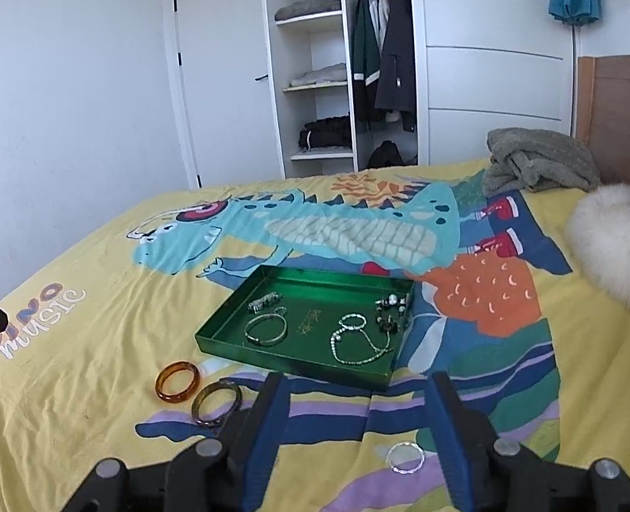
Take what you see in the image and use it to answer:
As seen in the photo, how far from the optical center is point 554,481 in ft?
0.181

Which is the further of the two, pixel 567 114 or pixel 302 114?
pixel 302 114

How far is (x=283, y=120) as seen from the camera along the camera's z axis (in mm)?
1740

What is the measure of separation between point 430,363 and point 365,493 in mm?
195

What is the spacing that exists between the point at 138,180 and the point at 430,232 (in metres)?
2.201

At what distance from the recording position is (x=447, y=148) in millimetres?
1496

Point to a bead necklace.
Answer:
[356,341]

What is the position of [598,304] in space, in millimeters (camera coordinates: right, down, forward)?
(347, 53, 331)

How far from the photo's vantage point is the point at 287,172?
5.999 ft

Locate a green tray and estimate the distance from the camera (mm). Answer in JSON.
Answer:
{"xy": [224, 344], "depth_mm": 491}

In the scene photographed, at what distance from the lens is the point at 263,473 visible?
7.6 cm

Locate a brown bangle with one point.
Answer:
(215, 403)

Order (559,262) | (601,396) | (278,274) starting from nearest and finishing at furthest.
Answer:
1. (601,396)
2. (559,262)
3. (278,274)

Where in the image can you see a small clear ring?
(405, 456)

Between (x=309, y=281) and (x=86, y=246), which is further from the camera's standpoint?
(x=86, y=246)

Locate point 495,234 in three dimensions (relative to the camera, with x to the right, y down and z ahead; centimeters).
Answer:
(36.9, -5.1, 66.3)

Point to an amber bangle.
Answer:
[178, 381]

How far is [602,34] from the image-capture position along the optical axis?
786 mm

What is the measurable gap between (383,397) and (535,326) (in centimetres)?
21.5

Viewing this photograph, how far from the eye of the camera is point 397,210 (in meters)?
0.903

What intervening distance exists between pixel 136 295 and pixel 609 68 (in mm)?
1491

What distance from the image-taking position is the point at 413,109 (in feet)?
4.903

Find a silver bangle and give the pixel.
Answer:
(265, 330)
